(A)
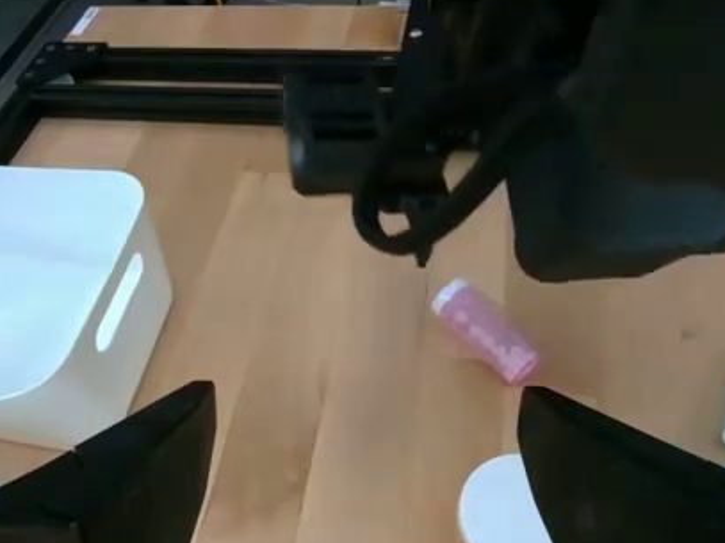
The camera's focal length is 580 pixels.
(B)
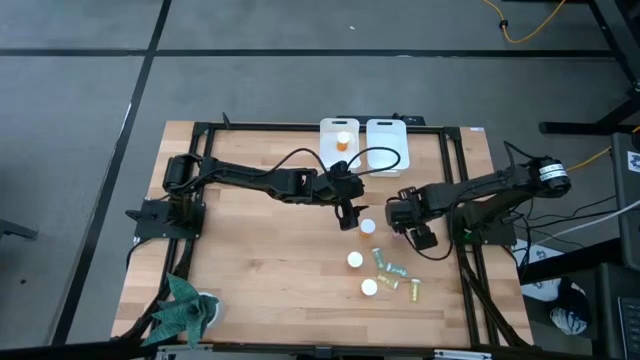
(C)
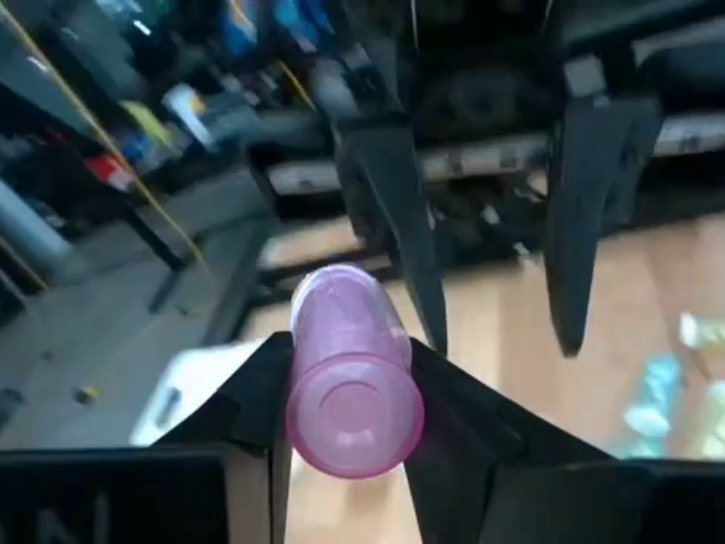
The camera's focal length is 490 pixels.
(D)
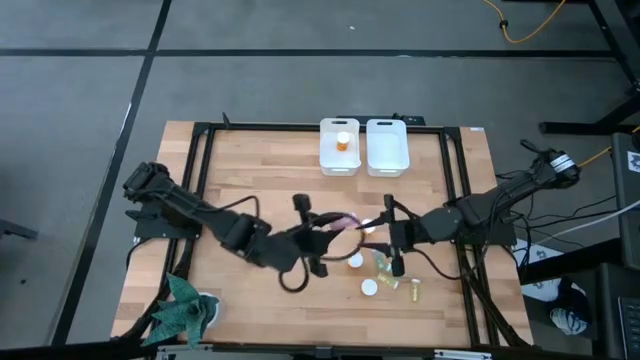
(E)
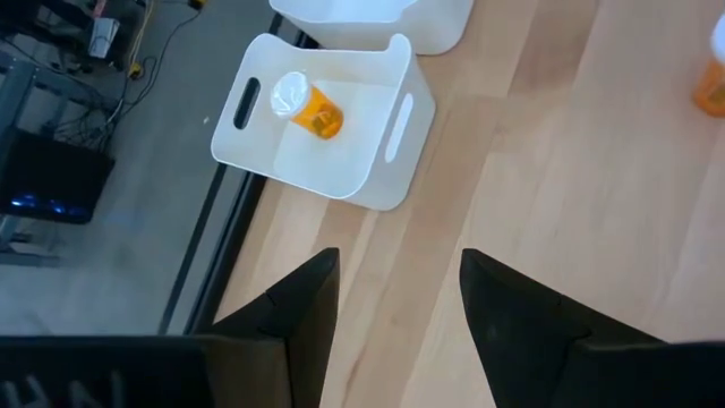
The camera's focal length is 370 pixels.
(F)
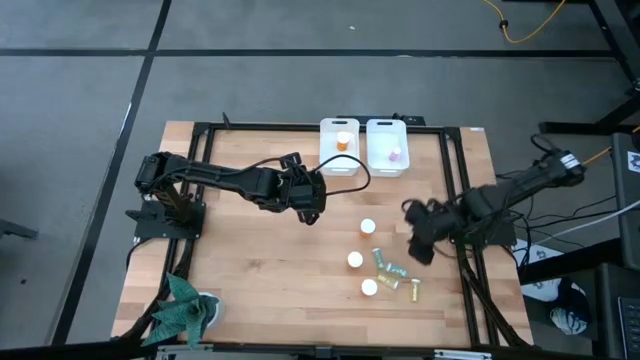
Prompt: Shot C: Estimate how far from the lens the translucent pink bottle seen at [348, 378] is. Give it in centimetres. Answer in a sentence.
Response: The translucent pink bottle seen at [348, 378] is at a depth of 8 centimeters.

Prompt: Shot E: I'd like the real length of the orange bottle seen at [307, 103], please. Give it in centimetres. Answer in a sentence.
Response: The overall length of the orange bottle seen at [307, 103] works out to 8 centimeters.

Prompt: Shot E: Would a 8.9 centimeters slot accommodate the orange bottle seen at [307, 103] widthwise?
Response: Yes.

